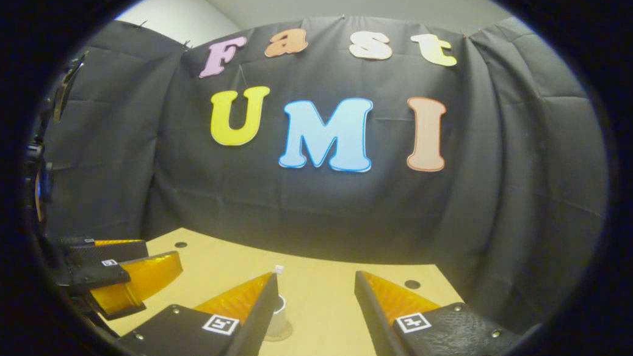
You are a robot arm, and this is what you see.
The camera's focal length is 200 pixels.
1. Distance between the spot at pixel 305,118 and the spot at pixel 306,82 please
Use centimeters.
19.7
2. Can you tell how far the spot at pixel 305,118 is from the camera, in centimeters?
72.5
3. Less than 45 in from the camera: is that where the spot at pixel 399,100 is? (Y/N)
Y.
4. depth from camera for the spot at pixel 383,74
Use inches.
25.9
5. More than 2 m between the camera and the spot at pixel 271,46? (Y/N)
N.
